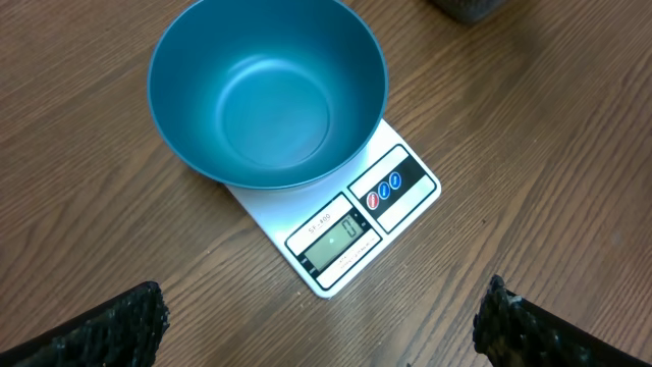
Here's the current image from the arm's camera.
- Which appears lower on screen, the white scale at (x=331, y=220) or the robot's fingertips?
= the robot's fingertips
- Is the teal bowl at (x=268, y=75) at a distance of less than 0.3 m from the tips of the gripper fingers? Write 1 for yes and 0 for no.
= 1
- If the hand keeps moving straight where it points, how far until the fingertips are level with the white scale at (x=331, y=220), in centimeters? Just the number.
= 17.3
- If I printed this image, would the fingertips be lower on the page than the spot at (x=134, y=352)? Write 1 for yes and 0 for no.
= 0
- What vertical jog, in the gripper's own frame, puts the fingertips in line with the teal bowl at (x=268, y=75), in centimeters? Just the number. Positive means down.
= -2.8
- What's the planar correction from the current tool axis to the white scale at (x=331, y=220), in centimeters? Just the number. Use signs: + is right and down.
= 0.4, 8.2
